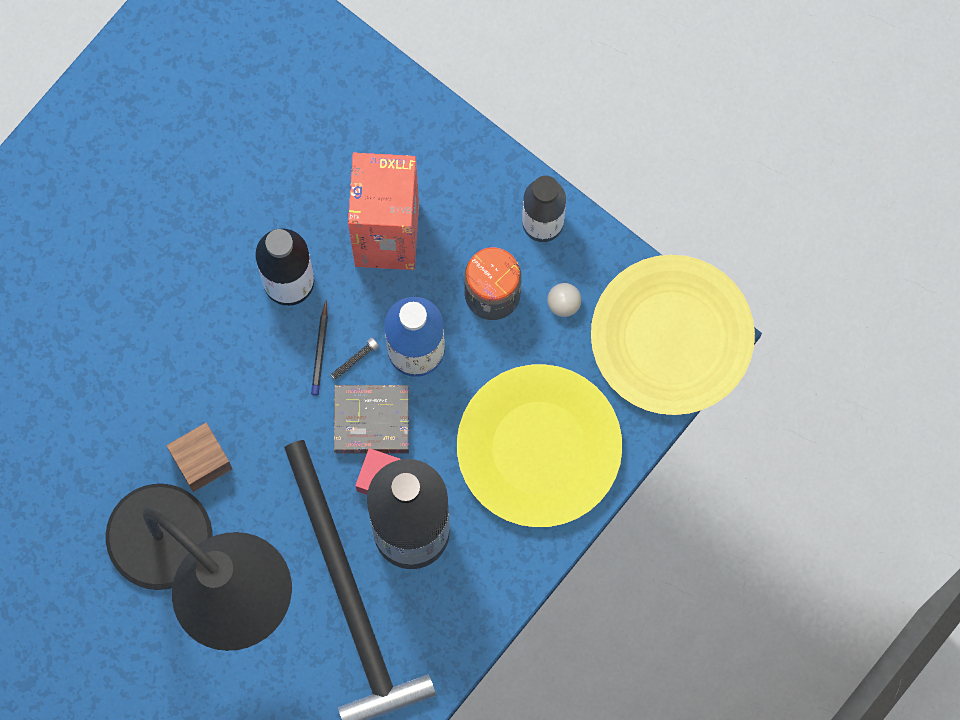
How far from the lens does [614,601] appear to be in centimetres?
457.0

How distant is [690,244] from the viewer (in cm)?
467.5

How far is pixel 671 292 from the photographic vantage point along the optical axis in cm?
381.8

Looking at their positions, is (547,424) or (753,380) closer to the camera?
(547,424)

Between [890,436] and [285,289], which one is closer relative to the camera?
[285,289]

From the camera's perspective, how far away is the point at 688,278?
3814 millimetres

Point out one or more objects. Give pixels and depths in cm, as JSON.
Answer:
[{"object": "plate", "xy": [672, 334], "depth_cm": 380.8}, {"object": "bottle", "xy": [543, 209], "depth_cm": 371.1}]

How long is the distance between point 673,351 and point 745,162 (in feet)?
3.120

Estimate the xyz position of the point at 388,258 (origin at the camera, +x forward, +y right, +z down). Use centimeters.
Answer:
(377.7, -10.6, -11.8)

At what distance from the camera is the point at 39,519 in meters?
3.767

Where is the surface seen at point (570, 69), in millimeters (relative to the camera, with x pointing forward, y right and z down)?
(4729, 131, -422)

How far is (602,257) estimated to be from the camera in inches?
150.81

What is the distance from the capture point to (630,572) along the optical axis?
457.9 cm

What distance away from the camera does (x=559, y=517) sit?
3.749 metres

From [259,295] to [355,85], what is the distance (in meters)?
0.279

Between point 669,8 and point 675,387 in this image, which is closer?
point 675,387

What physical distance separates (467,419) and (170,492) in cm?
35.3

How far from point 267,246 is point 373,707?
53.7 centimetres
